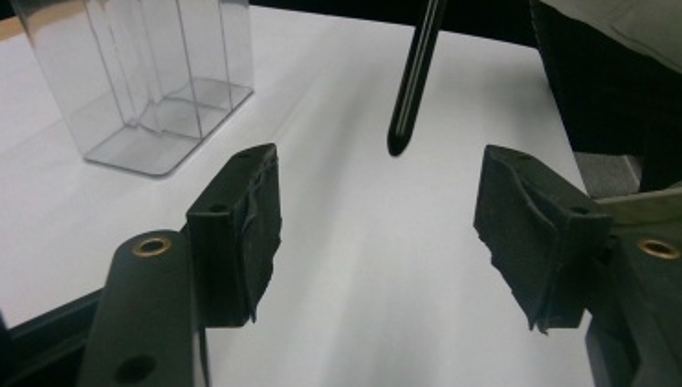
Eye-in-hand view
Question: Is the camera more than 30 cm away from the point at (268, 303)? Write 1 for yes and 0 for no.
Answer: 0

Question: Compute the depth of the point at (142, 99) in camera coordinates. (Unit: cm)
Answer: 22.0

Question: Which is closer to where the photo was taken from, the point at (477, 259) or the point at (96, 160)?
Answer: point at (477, 259)

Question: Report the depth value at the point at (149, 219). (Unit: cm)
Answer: 21.2

